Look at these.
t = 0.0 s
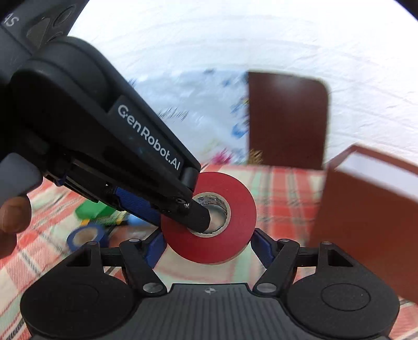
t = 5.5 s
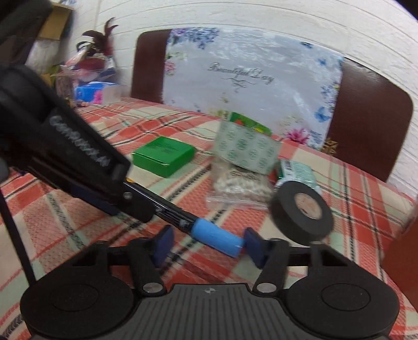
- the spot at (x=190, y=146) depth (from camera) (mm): 247
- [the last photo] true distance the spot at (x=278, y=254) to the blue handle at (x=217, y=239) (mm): 66
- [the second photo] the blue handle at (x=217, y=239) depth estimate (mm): 141
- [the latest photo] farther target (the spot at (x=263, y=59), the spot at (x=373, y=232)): spot at (x=263, y=59)
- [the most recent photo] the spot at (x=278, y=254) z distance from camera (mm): 80
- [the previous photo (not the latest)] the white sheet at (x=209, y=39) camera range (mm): 393
